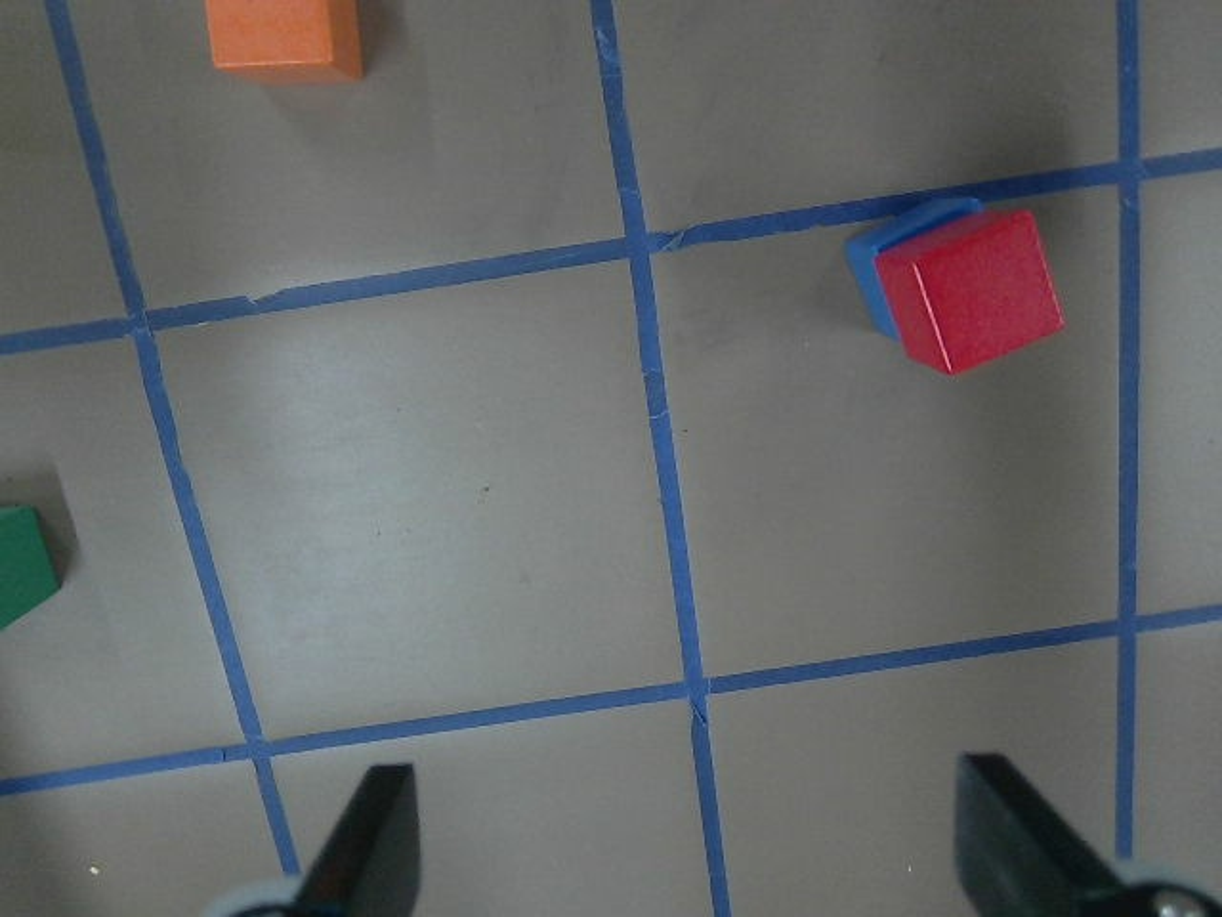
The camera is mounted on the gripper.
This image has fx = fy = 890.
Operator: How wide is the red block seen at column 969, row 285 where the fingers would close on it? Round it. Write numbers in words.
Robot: six centimetres
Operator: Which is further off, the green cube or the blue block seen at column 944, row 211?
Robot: the green cube
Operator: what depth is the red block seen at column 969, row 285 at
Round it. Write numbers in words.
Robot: thirty-four centimetres
